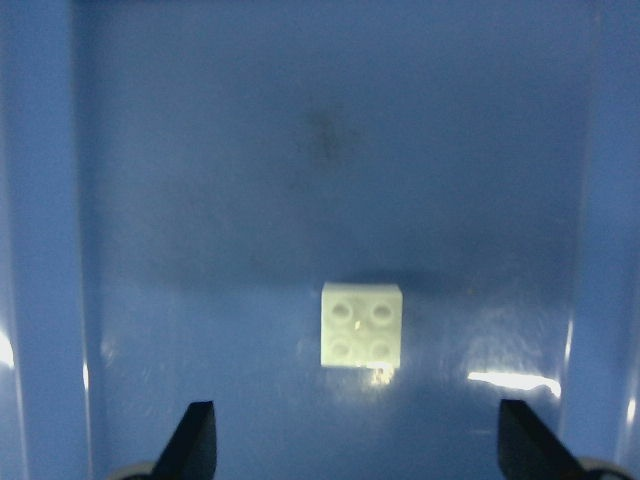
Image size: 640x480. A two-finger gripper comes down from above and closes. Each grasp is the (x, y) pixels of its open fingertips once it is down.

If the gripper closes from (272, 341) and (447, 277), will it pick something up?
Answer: Yes

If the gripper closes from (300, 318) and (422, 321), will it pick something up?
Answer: Yes

